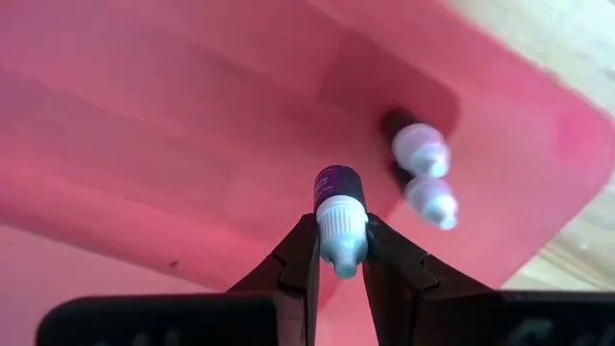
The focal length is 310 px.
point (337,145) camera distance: 6.0 inches
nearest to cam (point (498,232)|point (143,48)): point (143,48)
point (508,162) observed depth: 6.3 inches
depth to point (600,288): 8.2 inches
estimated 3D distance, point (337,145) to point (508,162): 3.6 inches
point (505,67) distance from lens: 5.5 inches
